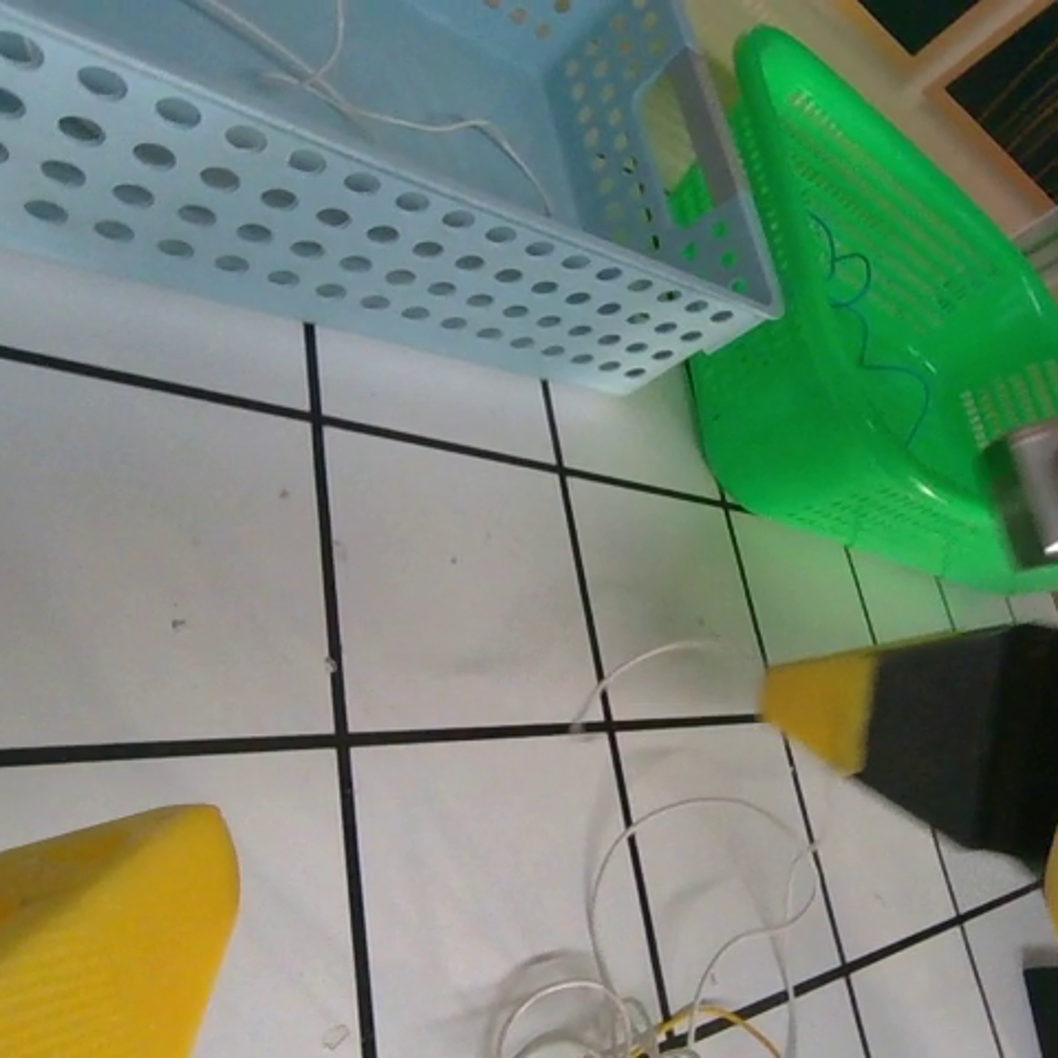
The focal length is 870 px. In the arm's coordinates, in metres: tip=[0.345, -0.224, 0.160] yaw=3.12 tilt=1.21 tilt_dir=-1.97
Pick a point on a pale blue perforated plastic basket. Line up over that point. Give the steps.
Pale blue perforated plastic basket: pixel (117, 137)
Spot straight below the gripper: (144, 979)
Offset right in the picture ≈ -0.074 m
Offset up in the picture ≈ 0.158 m
Picture right, in the arm's axes = (cos(yaw), sin(yaw)) = (cos(3.12), sin(3.12)) = (-1.000, 0.022)
Picture up, in the arm's axes = (-sin(yaw), cos(yaw)) = (-0.022, -1.000)
Move = offset right * picture right + offset up * picture up = -0.074 * (-1.000, 0.022) + 0.158 * (-0.022, -1.000) = (0.071, -0.160) m
New position = tip + move = (0.345, -0.224) + (0.071, -0.160) = (0.416, -0.384) m
Length of the move = sqrt(0.071^2 + (-0.160)^2) = 0.175 m
Lined up before the move (within 0.02 m)? 0.175 >= 0.02, so no
